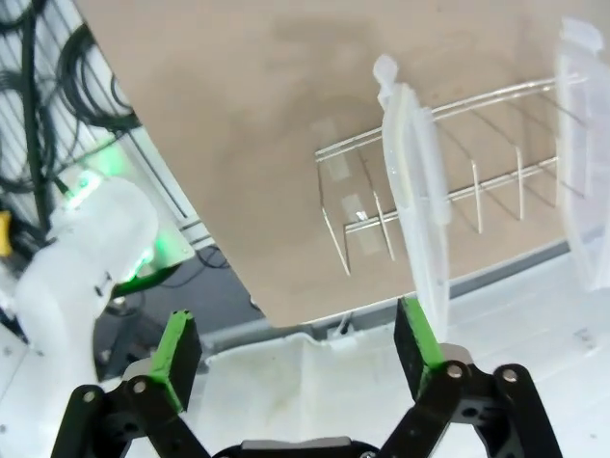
In terms of depth, which comes first from the camera: the point at (175,249) or the point at (80,223)? point at (80,223)
In terms of depth, which comes first from the camera: the point at (80,432) or the point at (466,98)? point at (80,432)
In terms of depth, which comes first from the camera: the point at (190,305) or the point at (364,263)? point at (364,263)
Depth estimate for the point at (265,334), please. Use cm. Round it. Just the number. 175
